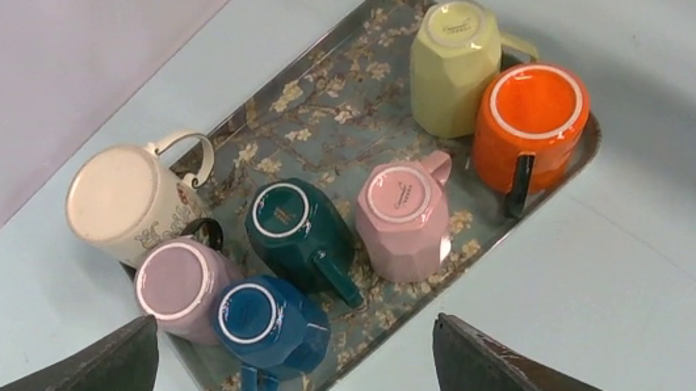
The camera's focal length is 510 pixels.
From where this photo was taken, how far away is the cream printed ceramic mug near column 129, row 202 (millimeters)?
459

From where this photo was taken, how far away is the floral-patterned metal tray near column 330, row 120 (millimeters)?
559

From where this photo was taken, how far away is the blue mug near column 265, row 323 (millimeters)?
387

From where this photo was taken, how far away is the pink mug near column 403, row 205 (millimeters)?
389

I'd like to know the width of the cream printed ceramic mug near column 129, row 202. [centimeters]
10.1

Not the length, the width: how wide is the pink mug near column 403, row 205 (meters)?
0.071

